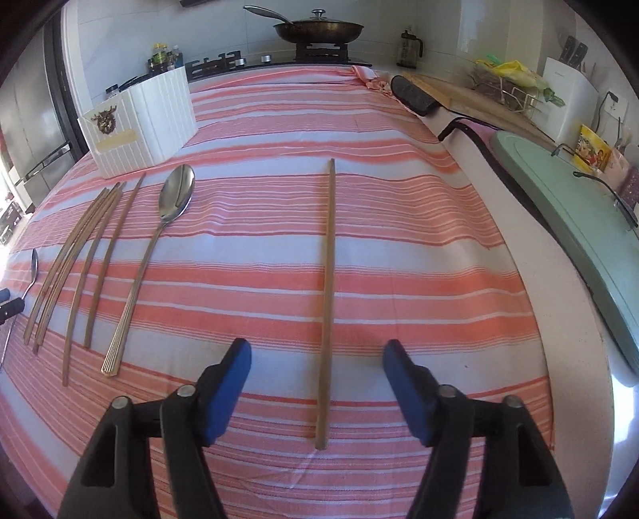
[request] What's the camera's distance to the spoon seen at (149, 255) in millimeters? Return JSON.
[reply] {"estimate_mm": 165}
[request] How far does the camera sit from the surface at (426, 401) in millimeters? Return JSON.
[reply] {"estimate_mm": 67}
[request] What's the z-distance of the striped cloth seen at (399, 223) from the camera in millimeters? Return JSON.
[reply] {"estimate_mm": 178}
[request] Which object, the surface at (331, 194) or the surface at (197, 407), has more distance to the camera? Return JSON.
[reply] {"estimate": "surface at (331, 194)"}
